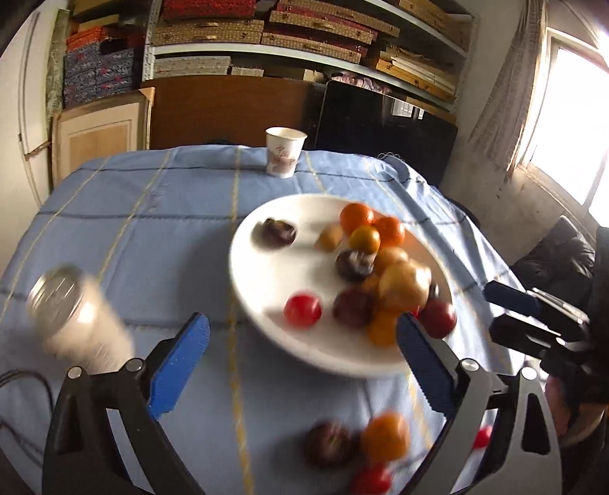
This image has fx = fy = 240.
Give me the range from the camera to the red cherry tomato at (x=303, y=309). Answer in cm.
19.3 cm

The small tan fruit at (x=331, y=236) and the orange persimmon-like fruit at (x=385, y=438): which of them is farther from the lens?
the small tan fruit

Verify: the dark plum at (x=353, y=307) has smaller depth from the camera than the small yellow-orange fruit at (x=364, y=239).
yes

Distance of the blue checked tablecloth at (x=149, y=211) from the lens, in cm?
29.3 cm

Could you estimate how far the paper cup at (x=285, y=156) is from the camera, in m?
0.410 m

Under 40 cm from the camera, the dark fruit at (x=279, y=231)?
yes

